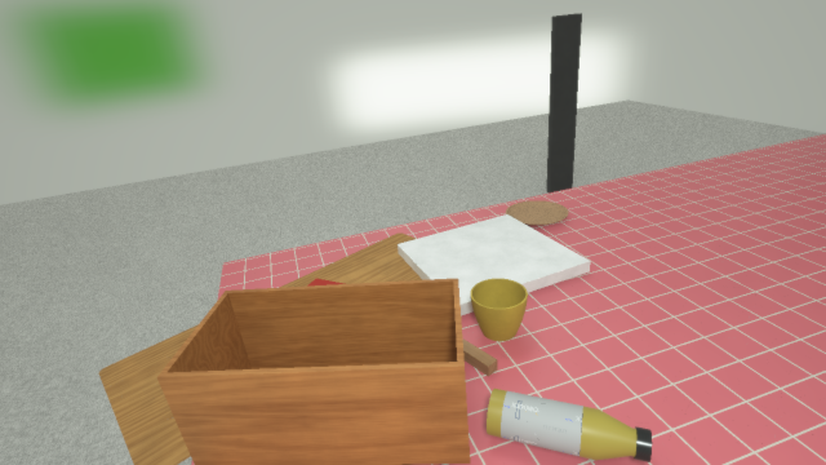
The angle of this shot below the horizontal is 25°.
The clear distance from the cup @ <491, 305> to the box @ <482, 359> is 32 mm.
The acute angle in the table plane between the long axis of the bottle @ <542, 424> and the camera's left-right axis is 21°.
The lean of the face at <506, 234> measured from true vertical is 90°.
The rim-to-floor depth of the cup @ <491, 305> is 57 mm.
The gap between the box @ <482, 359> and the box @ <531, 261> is 70 mm.
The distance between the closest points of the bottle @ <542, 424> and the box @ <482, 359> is 56 mm.
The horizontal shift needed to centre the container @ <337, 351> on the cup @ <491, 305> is 249 mm.
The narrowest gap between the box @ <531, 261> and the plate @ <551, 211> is 9 mm.
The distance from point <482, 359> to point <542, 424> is 137 mm.
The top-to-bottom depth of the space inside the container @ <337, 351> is 122 mm.
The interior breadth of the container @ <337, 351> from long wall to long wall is 143 mm.
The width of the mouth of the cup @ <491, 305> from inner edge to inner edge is 74 mm.
